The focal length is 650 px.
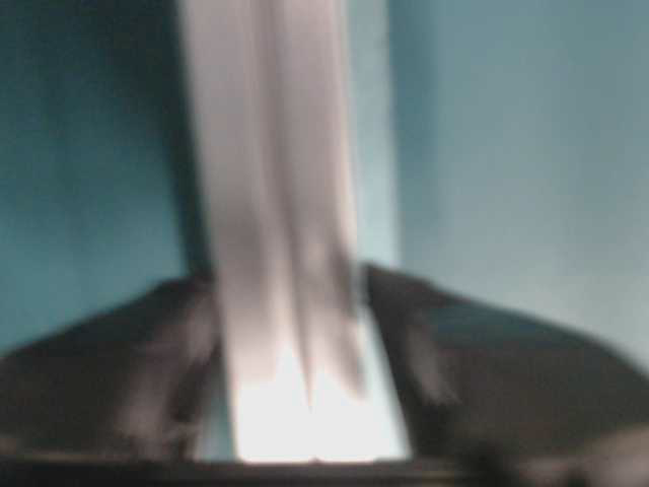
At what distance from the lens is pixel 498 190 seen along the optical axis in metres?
0.191

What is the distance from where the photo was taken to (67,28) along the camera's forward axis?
0.580ft

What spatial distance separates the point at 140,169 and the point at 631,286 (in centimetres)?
15.2

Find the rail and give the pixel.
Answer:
(275, 203)

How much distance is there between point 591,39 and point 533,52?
0.054 ft

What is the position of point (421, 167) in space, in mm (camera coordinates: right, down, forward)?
(32, -21, 189)

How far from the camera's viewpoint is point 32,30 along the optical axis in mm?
178

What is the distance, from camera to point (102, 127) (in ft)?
0.604

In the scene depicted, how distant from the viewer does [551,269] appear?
19.7 cm

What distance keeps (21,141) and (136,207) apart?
0.125 feet

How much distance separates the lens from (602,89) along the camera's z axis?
0.603ft

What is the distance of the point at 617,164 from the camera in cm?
18.9

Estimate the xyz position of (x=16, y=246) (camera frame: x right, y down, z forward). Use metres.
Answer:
(-0.089, 0.002, 0.194)

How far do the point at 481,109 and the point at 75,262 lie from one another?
129 millimetres

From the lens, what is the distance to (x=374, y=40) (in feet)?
0.582
